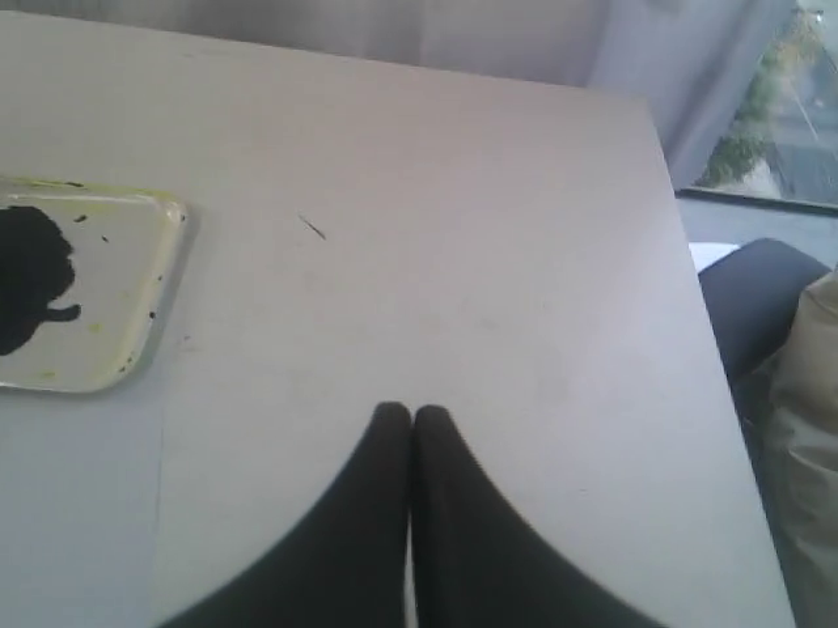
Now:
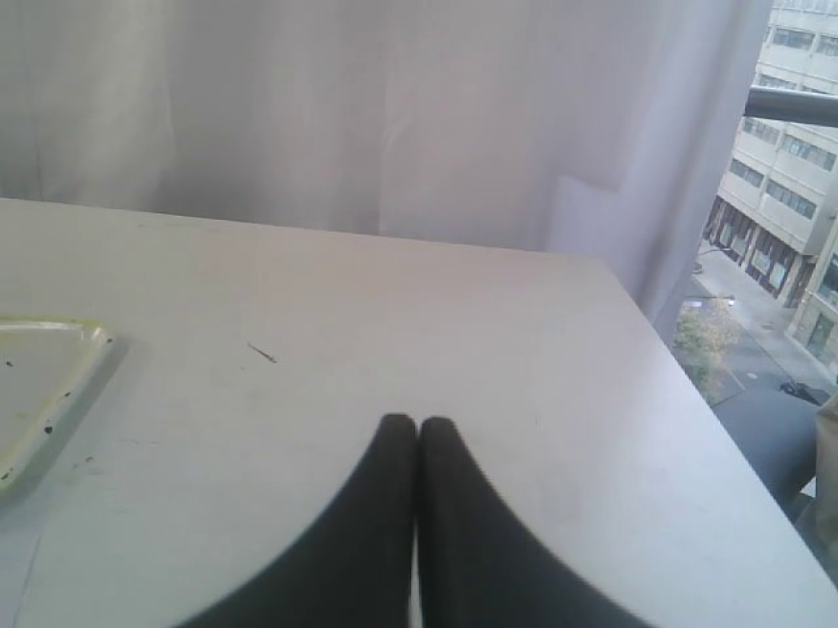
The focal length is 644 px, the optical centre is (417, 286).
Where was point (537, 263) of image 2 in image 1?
[577, 110]
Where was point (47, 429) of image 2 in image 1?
[151, 314]
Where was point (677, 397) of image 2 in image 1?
[675, 284]
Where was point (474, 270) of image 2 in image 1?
[513, 120]
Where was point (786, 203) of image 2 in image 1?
out of view
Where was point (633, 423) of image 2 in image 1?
[628, 312]
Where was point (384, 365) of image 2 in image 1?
[419, 245]
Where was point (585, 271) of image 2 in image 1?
[624, 122]
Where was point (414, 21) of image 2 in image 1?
out of view
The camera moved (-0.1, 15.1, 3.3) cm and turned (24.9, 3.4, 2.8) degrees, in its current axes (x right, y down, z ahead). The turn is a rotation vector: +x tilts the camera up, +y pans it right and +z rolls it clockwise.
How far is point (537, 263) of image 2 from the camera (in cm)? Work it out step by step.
In image 1: (577, 110)
Lens distortion: small
Corrected for the turn = (577, 110) rotated by (-24.9, -3.4, -2.8) degrees = (532, 389)
Parallax in y = 389 - 263 = 126 px
Pixels from centre = 389 - 286 = 103 px
Depth = (focal length * move down - pixels from centre * move ahead) / parallax = (644 * 15.1 - 103 * 3.3) / 126 = (9724.4 - 339.9) / 126 = 9384.5 / 126 = 74.5 cm
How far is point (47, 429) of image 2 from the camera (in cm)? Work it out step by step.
In image 1: (151, 314)
Lens distortion: small
Corrected for the turn = (151, 314) rotated by (-24.9, -3.4, -2.8) degrees = (75, 643)
Parallax in y = 643 - 429 = 214 px
Pixels from centre = 643 - 286 = 357 px
Depth = (focal length * move down - pixels from centre * move ahead) / parallax = (644 * 15.1 - 357 * 3.3) / 214 = (9724.4 - 1178.1) / 214 = 8546.3 / 214 = 39.9 cm
